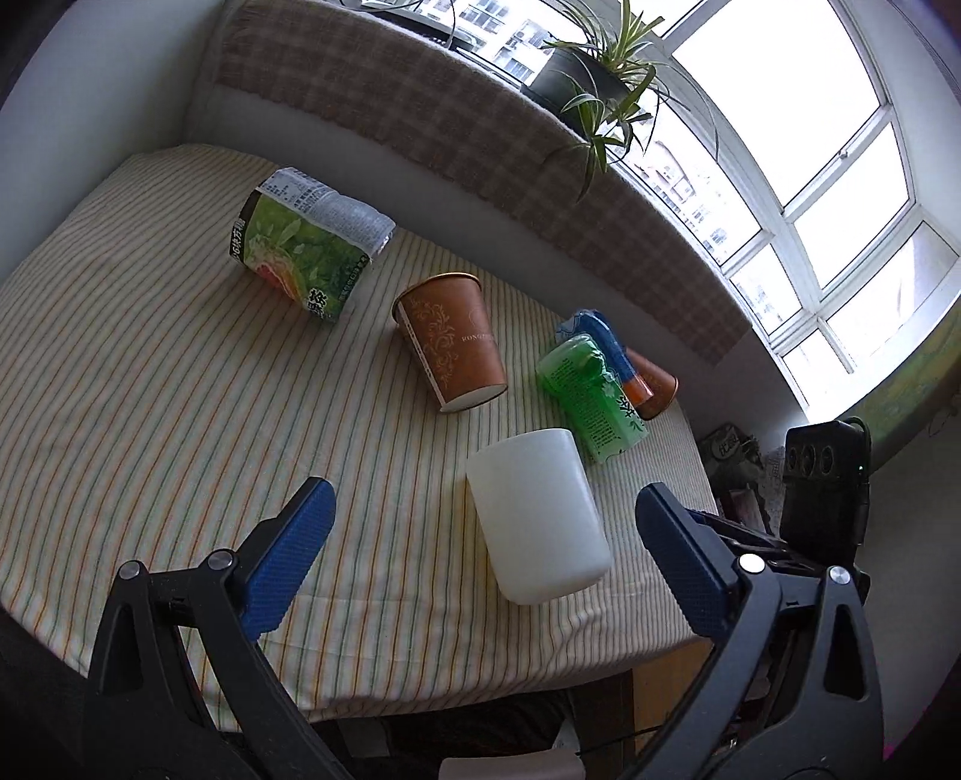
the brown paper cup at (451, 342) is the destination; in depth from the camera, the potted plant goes closer
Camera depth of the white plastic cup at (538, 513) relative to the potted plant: closer.
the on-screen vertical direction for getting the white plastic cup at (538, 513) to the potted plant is up
